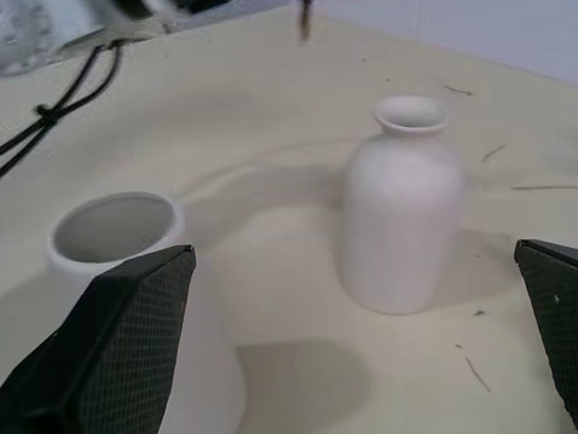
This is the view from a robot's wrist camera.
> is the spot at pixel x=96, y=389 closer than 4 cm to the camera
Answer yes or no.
No
